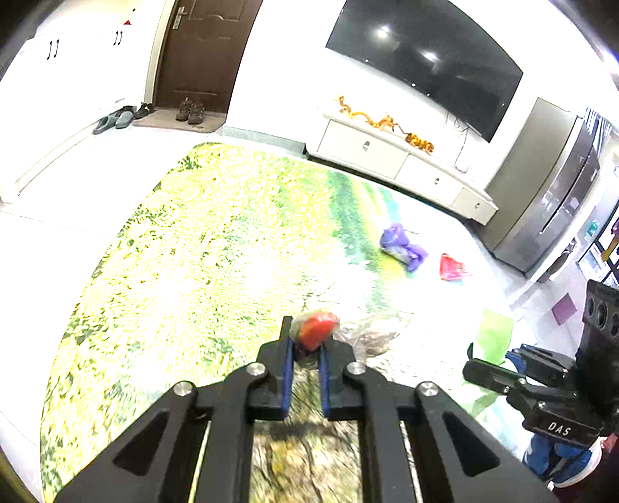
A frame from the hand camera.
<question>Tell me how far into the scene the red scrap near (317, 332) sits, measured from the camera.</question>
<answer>9.2 cm</answer>
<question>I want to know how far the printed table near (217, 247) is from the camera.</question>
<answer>20.5 cm</answer>
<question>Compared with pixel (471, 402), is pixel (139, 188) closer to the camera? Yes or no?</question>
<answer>No</answer>
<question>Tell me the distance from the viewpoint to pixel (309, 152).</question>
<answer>138.4 cm</answer>
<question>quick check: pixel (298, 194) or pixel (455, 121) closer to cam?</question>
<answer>Pixel (298, 194)</answer>
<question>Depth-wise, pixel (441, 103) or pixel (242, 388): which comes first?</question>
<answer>Pixel (242, 388)</answer>
